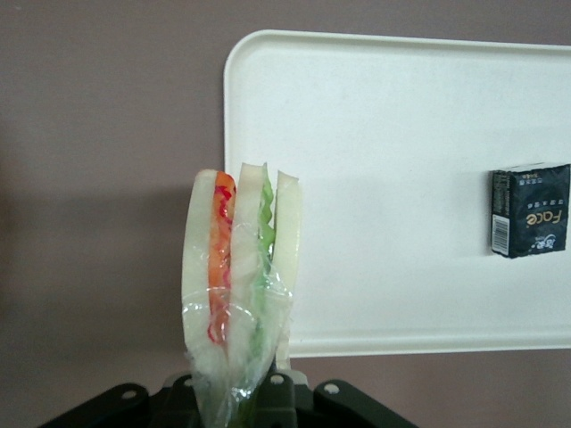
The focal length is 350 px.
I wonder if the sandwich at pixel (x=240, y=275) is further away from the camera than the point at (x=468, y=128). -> nope
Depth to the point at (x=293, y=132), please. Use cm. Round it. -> Its depth is about 28 centimetres.
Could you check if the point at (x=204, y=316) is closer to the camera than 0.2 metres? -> yep
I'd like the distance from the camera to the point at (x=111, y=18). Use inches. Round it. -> 10 inches, roughly.
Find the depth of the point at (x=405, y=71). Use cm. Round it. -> I'd say 27 centimetres.
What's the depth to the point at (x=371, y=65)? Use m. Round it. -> The depth is 0.27 metres.
